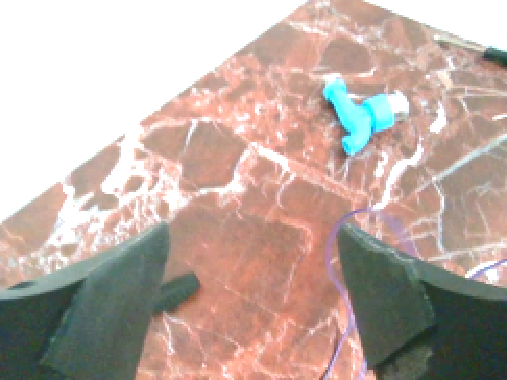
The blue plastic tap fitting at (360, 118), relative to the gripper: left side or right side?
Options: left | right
right
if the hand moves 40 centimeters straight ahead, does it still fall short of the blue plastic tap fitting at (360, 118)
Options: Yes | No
No
